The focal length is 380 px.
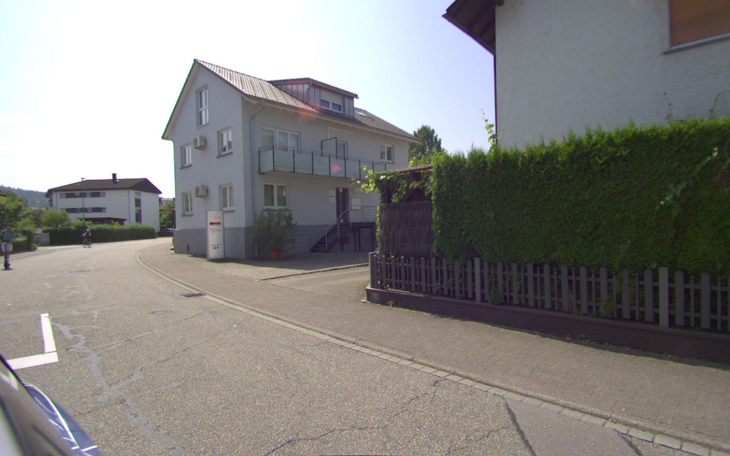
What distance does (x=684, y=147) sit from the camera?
4107mm

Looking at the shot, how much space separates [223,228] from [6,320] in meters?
11.4

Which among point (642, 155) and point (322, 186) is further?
point (322, 186)

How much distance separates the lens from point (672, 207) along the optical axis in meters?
4.17

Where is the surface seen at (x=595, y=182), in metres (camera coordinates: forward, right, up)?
(4.70, 2.92, 0.53)

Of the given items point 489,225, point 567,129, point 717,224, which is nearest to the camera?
point 717,224

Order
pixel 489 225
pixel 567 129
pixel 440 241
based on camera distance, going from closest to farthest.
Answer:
pixel 489 225, pixel 440 241, pixel 567 129

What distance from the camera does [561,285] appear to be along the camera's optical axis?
16.3 feet

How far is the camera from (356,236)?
2304 centimetres

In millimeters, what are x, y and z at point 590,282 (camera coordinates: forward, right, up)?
(4937, 3003, -712)

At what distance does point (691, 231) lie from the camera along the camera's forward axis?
4.14 m

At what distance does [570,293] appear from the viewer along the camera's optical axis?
5.03 metres

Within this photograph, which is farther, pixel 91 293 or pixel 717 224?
pixel 91 293

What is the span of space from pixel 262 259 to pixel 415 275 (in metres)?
12.8

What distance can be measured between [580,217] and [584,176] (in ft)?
1.66

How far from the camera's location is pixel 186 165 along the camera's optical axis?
23.0m

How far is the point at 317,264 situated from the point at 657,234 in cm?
1296

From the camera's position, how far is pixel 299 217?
19.9 m

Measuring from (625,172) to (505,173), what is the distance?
1.41 m

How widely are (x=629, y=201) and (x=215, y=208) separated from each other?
18.5m

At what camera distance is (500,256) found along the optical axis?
5593mm

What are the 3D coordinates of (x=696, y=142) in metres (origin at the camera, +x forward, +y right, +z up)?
(4.02, 3.58, 0.87)

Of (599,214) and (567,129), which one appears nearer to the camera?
(599,214)
